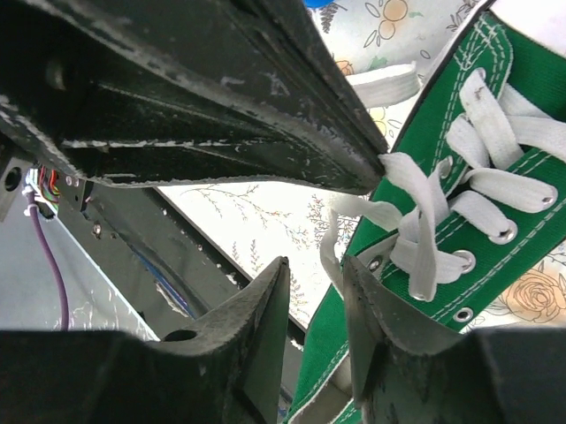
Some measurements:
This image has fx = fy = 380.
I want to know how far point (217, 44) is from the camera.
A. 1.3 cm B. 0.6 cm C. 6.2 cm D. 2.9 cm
C

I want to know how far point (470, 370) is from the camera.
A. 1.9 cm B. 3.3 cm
B

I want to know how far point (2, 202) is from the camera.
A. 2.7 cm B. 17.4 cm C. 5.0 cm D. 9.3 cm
D

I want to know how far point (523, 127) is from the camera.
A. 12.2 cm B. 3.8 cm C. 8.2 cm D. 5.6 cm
A

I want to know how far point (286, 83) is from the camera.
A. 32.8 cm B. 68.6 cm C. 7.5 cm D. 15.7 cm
C

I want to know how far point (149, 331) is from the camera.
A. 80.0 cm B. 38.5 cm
B

